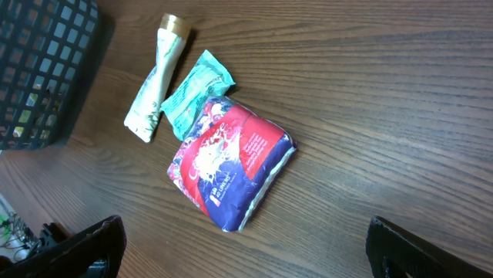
Imagine someone sliding the green packet over to the basket located at (x=48, y=27). Right or left, in the image?
Left
Is the basket located at (x=48, y=27) supposed to come closer to the camera or go farther from the camera to get to the purple package?
Closer
For the purple package to end up at the basket located at (x=48, y=27), does it shift right or left?
Left
